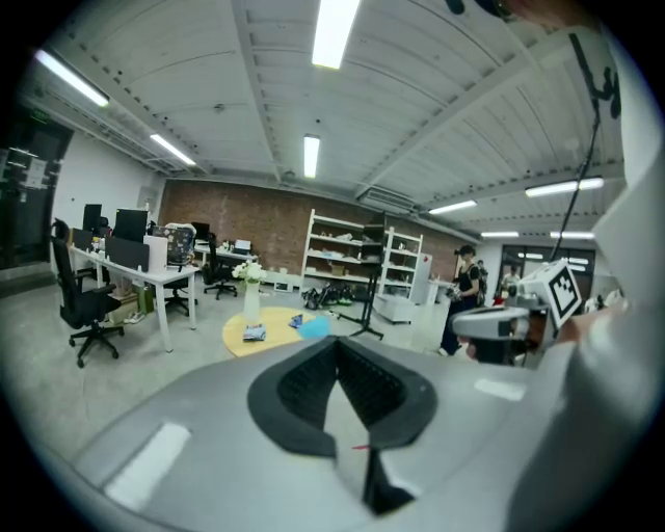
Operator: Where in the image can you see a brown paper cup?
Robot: I can't tell, because I don't see any brown paper cup.
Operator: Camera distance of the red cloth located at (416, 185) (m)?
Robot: I don't see any red cloth in this image.
